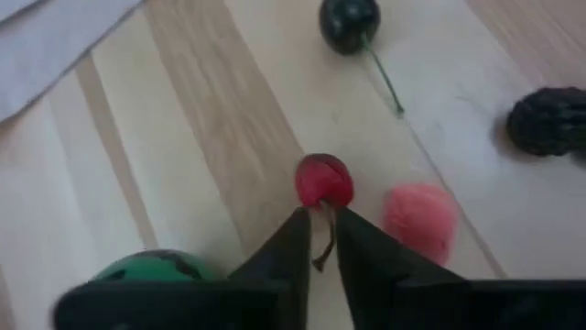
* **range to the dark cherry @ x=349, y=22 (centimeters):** 11.3
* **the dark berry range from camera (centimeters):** 9.2
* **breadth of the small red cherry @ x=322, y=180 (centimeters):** 2.3
